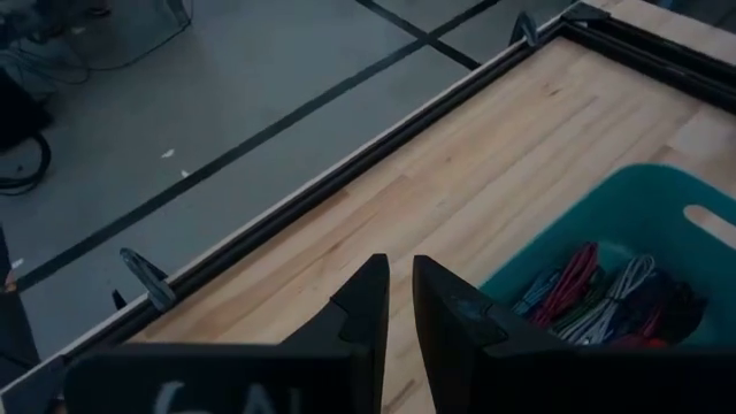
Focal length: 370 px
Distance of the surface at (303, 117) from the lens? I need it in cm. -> 178.6
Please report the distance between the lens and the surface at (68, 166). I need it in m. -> 1.731
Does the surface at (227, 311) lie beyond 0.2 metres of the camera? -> Yes
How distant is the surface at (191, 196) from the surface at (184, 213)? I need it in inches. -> 3.4
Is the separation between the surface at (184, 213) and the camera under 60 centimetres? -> No
